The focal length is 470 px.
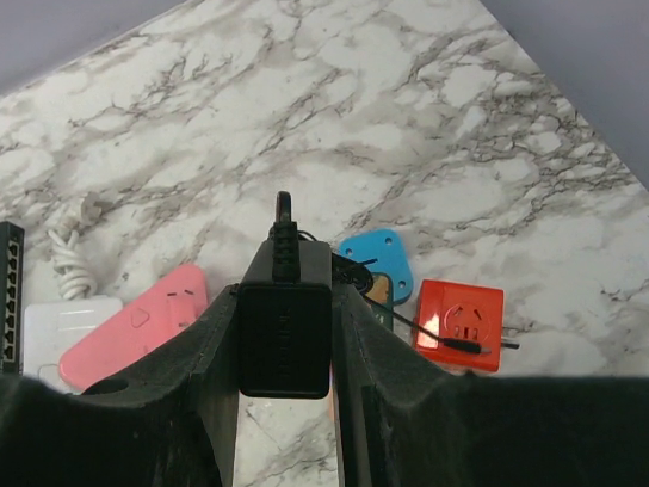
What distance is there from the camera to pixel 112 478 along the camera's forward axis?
5.4 cm

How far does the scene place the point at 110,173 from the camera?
1.594 ft

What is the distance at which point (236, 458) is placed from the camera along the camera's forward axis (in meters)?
0.382

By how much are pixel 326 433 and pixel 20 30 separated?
0.522 meters

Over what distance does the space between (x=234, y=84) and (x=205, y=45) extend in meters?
0.068

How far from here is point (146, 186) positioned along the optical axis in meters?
0.475

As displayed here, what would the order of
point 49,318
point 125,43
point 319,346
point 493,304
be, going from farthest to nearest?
point 125,43 > point 49,318 > point 493,304 > point 319,346

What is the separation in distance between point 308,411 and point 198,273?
5.86 inches

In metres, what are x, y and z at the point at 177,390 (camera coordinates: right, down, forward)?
(-0.024, 0.024, 0.075)

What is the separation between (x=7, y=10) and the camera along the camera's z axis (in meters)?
0.469

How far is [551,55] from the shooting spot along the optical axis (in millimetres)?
474

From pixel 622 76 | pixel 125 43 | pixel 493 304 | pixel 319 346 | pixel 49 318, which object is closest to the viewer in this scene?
pixel 319 346

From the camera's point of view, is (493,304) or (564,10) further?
(564,10)

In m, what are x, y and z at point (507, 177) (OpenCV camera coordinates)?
(0.168, -0.061, 0.431)

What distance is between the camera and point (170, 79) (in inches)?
20.32

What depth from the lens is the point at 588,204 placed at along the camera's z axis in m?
0.414

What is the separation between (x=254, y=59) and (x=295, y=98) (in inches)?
2.89

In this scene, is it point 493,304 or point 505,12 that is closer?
point 493,304

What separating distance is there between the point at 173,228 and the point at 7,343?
0.181 metres

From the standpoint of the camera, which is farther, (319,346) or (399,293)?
(399,293)

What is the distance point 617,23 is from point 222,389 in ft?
1.461

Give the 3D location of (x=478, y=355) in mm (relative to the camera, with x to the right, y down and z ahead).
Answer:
(107, 77, 325)

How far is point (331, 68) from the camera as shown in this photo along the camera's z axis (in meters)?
0.494
